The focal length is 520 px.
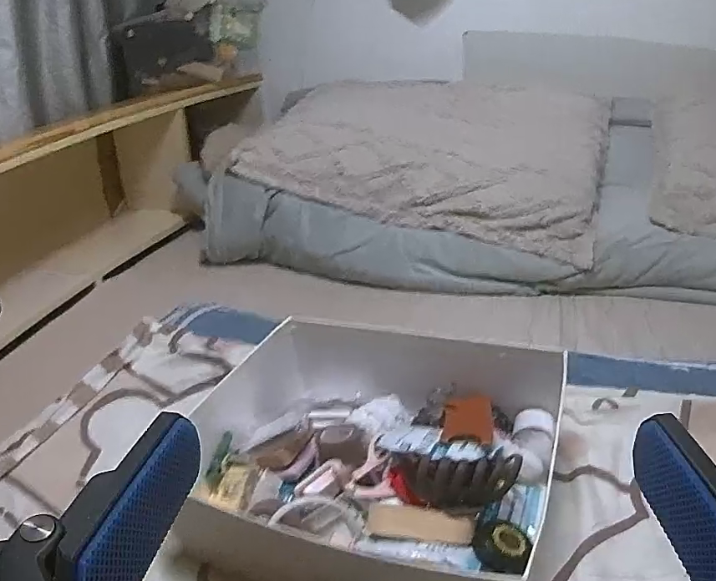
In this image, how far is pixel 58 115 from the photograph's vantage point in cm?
108.4

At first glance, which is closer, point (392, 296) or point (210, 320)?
point (210, 320)

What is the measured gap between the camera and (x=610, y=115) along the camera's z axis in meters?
0.977

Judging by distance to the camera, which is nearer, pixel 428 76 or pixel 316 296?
pixel 316 296

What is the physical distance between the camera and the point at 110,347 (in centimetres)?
73.8

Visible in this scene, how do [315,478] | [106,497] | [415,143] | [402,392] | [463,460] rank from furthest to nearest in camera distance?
1. [415,143]
2. [402,392]
3. [315,478]
4. [463,460]
5. [106,497]

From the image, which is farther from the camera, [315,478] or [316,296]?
[316,296]

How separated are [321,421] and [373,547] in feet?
0.548

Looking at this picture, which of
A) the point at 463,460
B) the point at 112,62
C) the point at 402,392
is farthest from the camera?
the point at 112,62

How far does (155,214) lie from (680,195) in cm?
115.4

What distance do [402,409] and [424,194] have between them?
476mm

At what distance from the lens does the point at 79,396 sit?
59.1 centimetres

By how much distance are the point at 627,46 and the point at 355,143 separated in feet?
2.206

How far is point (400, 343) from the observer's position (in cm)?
53.8

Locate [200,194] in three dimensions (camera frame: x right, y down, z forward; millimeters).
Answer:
(-341, -203, 1063)

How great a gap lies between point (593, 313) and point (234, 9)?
3.511 ft

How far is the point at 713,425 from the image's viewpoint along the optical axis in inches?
17.98

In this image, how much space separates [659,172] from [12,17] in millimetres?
1428

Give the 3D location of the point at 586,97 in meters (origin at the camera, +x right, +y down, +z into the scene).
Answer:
(0.487, -0.419, 0.977)

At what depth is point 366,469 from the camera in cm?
44.8

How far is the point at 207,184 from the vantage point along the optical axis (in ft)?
3.486

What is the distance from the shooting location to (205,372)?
657 millimetres

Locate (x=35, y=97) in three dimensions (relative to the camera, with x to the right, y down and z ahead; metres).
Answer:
(-0.798, -0.450, 1.010)
